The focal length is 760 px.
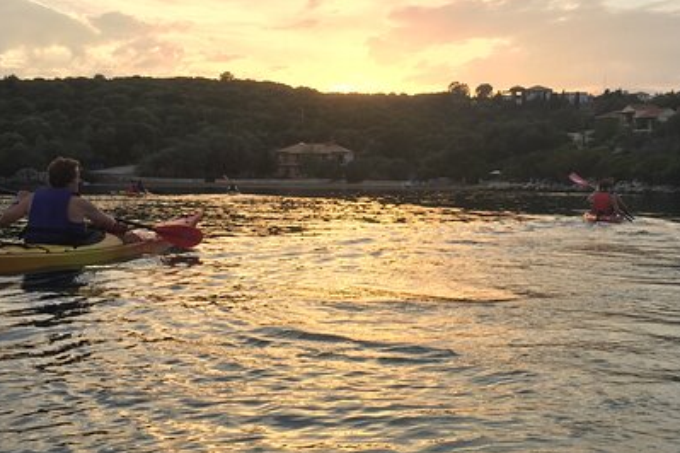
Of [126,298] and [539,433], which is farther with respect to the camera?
[126,298]

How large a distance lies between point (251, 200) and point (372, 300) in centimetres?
3880

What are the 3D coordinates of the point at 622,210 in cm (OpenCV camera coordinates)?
(1099, -62, 2887)

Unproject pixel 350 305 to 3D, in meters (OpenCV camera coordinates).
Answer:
(0.16, 1.12, 10.93)

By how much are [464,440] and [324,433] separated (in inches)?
39.4

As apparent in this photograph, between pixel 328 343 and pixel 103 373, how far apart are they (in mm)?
2387

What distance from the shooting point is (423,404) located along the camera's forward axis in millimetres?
6292

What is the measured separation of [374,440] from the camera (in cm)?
547

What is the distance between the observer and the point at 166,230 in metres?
16.9

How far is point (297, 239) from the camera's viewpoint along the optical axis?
2130cm

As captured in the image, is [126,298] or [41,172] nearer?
[126,298]

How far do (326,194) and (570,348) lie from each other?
53166 millimetres

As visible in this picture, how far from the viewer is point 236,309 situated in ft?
34.5

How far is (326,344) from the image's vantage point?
329 inches

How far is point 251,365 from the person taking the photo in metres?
7.48

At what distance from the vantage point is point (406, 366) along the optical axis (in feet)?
24.6

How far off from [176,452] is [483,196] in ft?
188

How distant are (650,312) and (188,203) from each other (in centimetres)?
3441

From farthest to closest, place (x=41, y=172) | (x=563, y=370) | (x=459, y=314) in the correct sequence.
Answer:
(x=41, y=172) > (x=459, y=314) > (x=563, y=370)

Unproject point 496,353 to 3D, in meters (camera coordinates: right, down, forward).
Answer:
(1.67, 1.34, 8.05)

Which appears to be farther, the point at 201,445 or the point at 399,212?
the point at 399,212

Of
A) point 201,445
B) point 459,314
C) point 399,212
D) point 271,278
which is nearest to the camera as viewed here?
point 201,445

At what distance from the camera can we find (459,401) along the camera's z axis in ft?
21.0
